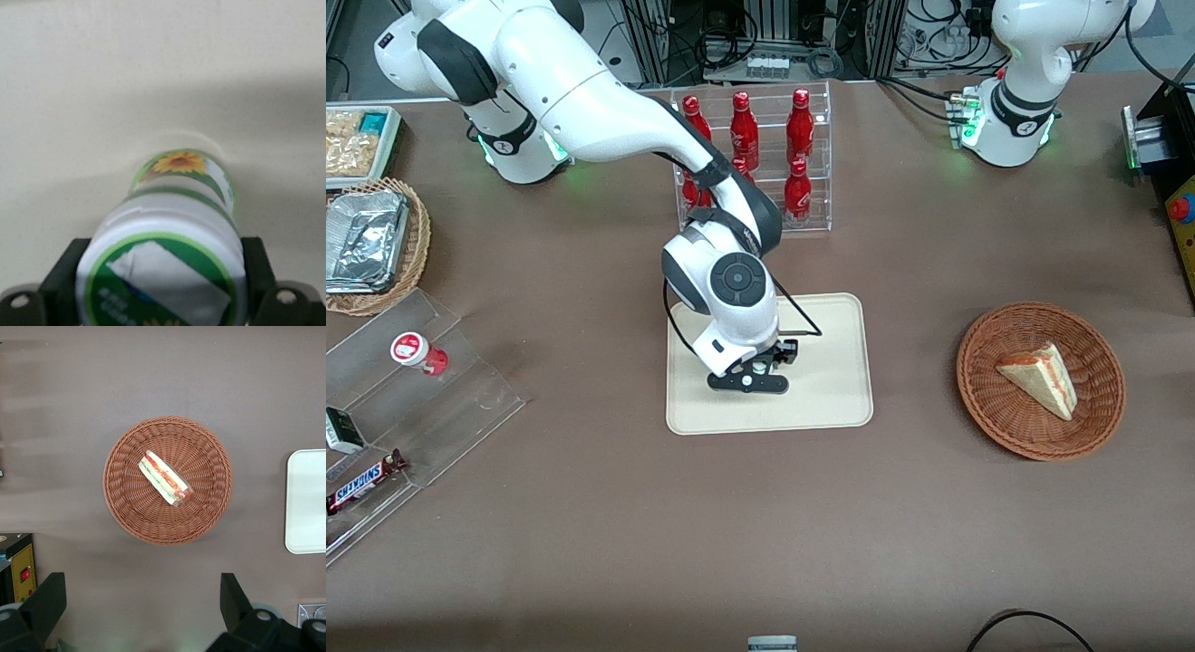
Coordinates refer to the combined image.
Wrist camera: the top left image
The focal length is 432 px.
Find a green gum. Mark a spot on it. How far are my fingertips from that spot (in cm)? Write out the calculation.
Where the fingertips would meet: pixel (168, 253), depth ≈ 15.5 cm
Green gum: pixel (163, 289), depth ≈ 12.7 cm
Ahead = object depth - fingertip depth = 12.7 - 15.5 = -2.8 cm
Right of the fingertips ≈ 0.0 cm
Down from the fingertips ≈ 0.1 cm
Straight-line distance = √(ahead² + right² + down²) = √((-2.8)² + 0.0² + 0.1²) = 2.8 cm
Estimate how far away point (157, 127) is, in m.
0.21
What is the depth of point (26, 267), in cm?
22.3
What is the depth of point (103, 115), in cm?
20.9
